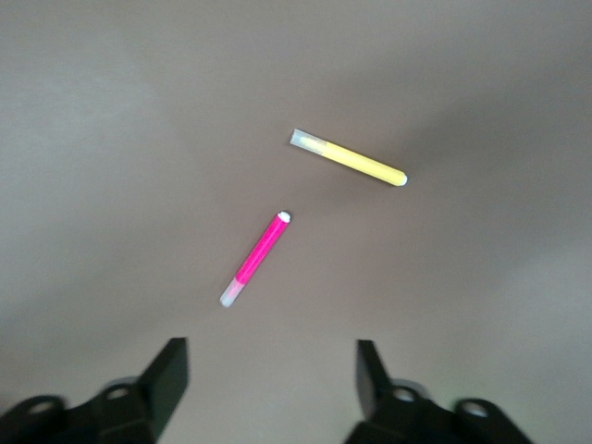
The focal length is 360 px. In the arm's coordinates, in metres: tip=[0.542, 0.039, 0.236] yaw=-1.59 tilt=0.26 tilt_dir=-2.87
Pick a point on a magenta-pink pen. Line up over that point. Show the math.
Magenta-pink pen: at (282, 217)
Spot straight below the gripper: (268, 199)
Gap right in the image ≈ 0.014 m
Gap up in the image ≈ -0.020 m
Image right, in the arm's axes = (cos(yaw), sin(yaw)) = (cos(-1.59), sin(-1.59)) = (-0.019, -1.000)
Image up, in the arm's axes = (-sin(yaw), cos(yaw)) = (1.000, -0.019)
Move = gap right × image right + gap up × image up = 0.014 × (-0.019, -1.000) + (-0.020) × (1.000, -0.019) = (-0.020, -0.014) m
New position = tip + move = (0.542, 0.039) + (-0.020, -0.014) = (0.522, 0.025) m
Distance to move = √((-0.020)² + (-0.014)²) = 0.024 m
Already lined up (within 0.02 m)? 0.024 ≥ 0.02, so no
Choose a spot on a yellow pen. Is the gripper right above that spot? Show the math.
Yellow pen: at (301, 139)
Spot straight below the gripper: (268, 199)
Gap right in the image ≈ 0.035 m
Gap up in the image ≈ 0.066 m
Image right, in the arm's axes = (cos(yaw), sin(yaw)) = (cos(-1.59), sin(-1.59)) = (-0.019, -1.000)
Image up, in the arm's axes = (-sin(yaw), cos(yaw)) = (1.000, -0.019)
Move = gap right × image right + gap up × image up = 0.035 × (-0.019, -1.000) + 0.066 × (1.000, -0.019) = (0.065, -0.036) m
New position = tip + move = (0.542, 0.039) + (0.065, -0.036) = (0.607, 0.003) m
Distance to move = √(0.065² + (-0.036)²) = 0.074 m
Lined up (within 0.02 m)? 0.074 ≥ 0.02, so no
